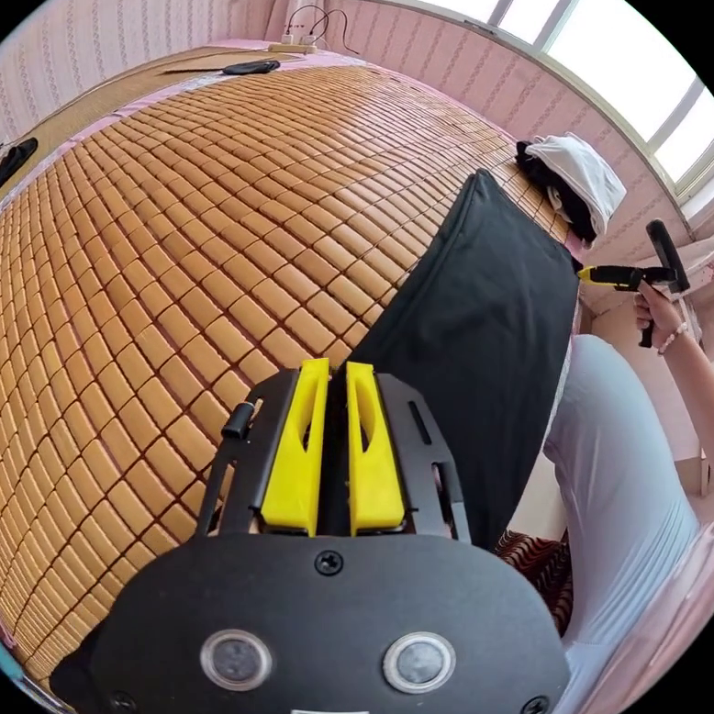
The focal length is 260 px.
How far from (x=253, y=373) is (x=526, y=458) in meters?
0.239

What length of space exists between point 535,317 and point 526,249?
0.388 ft

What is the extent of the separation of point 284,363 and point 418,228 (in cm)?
20.3

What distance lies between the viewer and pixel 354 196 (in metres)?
0.250

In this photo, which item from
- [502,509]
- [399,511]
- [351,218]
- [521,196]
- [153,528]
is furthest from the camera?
[521,196]

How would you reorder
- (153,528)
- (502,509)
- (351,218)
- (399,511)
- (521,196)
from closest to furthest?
1. (399,511)
2. (153,528)
3. (502,509)
4. (351,218)
5. (521,196)

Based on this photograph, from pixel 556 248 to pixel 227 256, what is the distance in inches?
18.53

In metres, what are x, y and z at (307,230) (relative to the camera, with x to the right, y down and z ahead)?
(-0.044, -0.118, 0.221)

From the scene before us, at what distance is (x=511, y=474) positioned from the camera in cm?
18.6

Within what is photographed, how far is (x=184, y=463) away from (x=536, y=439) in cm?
29.0

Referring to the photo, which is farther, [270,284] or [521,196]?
[521,196]

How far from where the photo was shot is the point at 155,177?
20.8cm

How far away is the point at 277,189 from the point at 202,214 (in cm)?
8.3

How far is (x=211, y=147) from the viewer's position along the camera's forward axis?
0.785ft

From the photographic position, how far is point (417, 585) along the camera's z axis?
40mm

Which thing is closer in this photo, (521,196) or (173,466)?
(173,466)

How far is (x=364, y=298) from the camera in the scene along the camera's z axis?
8.26 inches

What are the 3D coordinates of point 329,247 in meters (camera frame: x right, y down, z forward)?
(-0.024, -0.099, 0.219)

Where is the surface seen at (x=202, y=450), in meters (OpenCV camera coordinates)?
(-0.101, 0.062, 0.144)

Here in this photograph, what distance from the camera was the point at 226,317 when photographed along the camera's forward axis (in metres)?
0.180

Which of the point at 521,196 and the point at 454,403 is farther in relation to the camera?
the point at 521,196

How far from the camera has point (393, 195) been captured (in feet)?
0.880

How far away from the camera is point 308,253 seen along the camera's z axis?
0.699 ft
